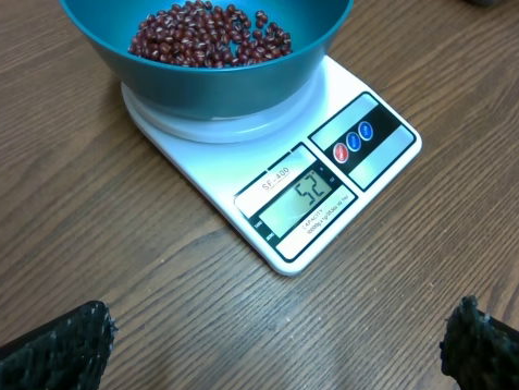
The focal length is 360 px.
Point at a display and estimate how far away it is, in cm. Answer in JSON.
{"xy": [307, 192], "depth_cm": 23.5}
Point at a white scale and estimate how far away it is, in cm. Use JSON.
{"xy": [292, 165], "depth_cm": 24.0}
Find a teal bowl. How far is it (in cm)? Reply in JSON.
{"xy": [200, 93], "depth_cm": 18.2}
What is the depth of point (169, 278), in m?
0.220
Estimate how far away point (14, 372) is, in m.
0.063
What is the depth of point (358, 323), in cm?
21.9
